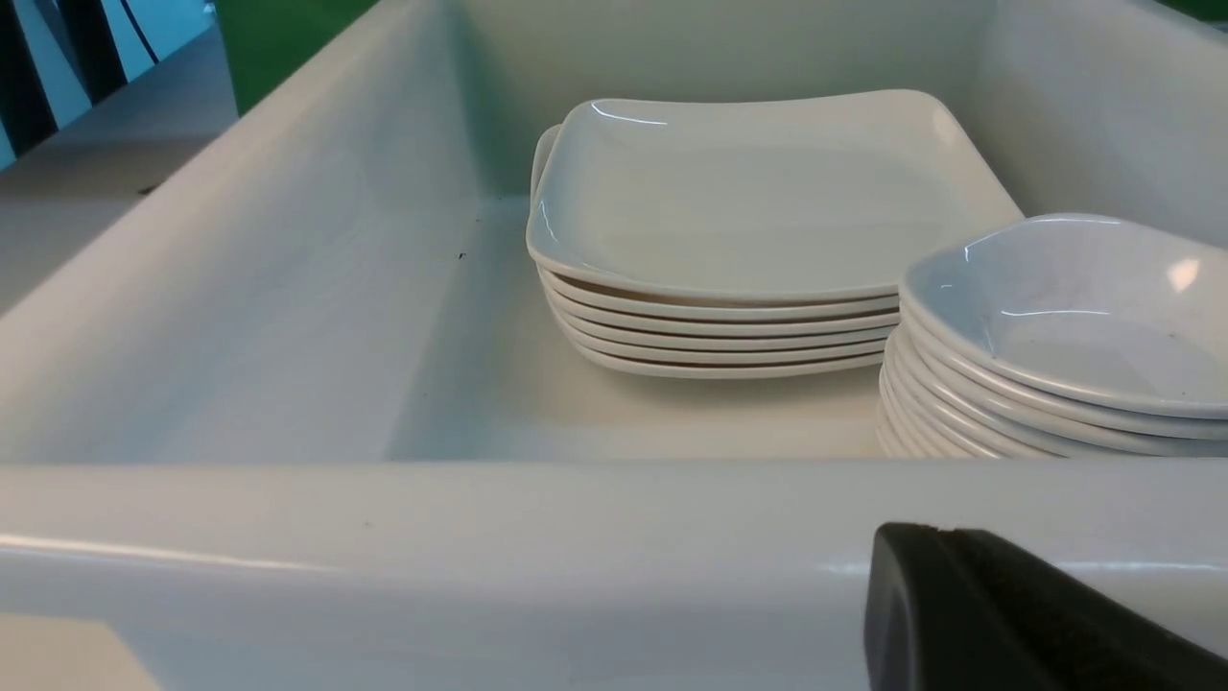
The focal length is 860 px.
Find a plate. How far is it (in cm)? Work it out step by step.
Pixel: (761, 202)
Edges: (532, 207), (1005, 191)
Span in pixels = √((1005 − 532)² + (207 − 191)²) = 473 px
Real span ≈ 23.9 cm
Distance = focal length × real span / span in pixels = 860 × 23.9 / 473 = 43.5 cm
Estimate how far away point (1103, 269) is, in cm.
32.6
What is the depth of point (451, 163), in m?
0.543
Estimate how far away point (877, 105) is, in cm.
54.1
